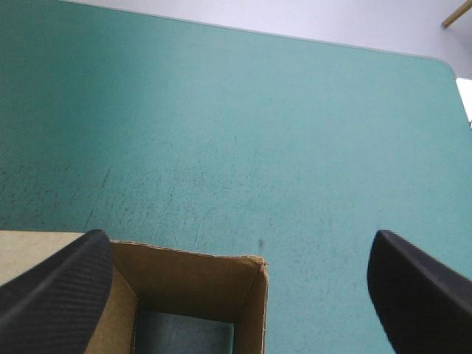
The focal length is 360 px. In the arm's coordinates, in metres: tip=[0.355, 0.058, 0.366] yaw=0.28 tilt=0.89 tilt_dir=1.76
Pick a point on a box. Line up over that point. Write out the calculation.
Box: pixel (218, 287)
Where the gripper would land: (200, 333)
Gap right in the image ≈ 0.008 m
Gap up in the image ≈ 0.024 m
Image right, in the arm's axes = (cos(yaw), sin(yaw)) = (cos(0.28), sin(0.28)) = (0.961, 0.276)
Image up, in the arm's axes = (-sin(yaw), cos(yaw)) = (-0.276, 0.961)
Move = gap right × image right + gap up × image up = 0.008 × (0.961, 0.276) + 0.024 × (-0.276, 0.961) = (0.001, 0.025) m
Goal = tip + move = (0.355, 0.058) + (0.001, 0.025) = (0.356, 0.083) m
Length of the move = √(0.001² + 0.025²) = 0.025 m
Lined up before the move (within 0.02 m)? 0.025 ≥ 0.02, so no
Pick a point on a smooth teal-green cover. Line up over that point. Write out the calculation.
Smooth teal-green cover: pixel (169, 133)
Where the gripper would land: (200, 333)
Gap right in the image ≈ -0.056 m
Gap up in the image ≈ 0.233 m
Image right, in the arm's axes = (cos(yaw), sin(yaw)) = (cos(0.28), sin(0.28)) = (0.961, 0.276)
Image up, in the arm's axes = (-sin(yaw), cos(yaw)) = (-0.276, 0.961)
Move = gap right × image right + gap up × image up = -0.056 × (0.961, 0.276) + 0.233 × (-0.276, 0.961) = (-0.118, 0.208) m
Goal = tip + move = (0.355, 0.058) + (-0.118, 0.208) = (0.237, 0.266) m
Length of the move = √((-0.118)² + 0.208²) = 0.239 m
Lined up before the move (within 0.02 m)? 0.239 ≥ 0.02, so no
